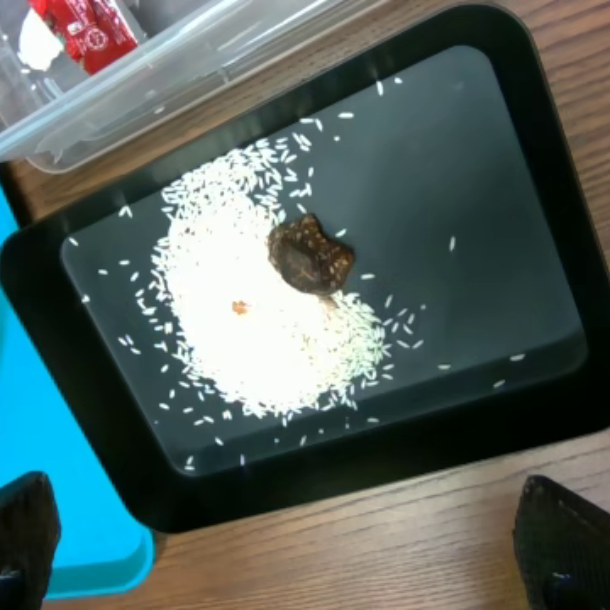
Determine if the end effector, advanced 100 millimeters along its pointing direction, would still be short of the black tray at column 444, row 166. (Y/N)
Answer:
Y
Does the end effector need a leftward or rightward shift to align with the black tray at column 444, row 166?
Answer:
right
